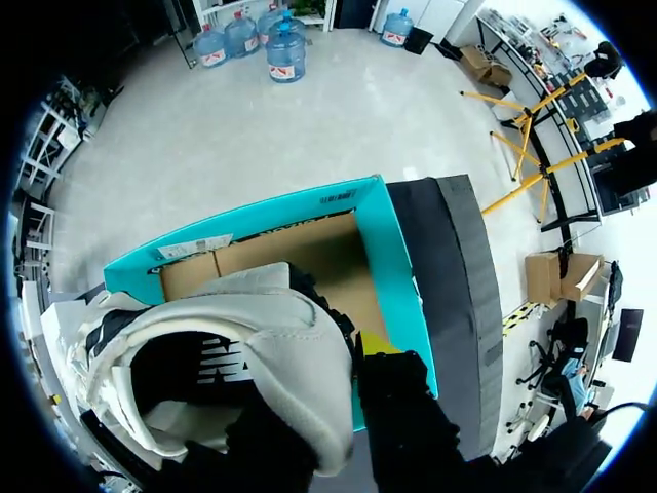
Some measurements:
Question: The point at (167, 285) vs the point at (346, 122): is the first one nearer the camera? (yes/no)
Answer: yes

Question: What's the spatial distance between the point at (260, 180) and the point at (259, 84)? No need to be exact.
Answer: 849 mm

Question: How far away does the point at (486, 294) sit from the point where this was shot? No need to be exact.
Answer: 404 mm

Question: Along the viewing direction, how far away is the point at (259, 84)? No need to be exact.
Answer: 1145 mm

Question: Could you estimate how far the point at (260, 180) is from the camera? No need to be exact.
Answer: 1110 mm

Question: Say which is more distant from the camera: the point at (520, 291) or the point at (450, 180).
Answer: the point at (520, 291)

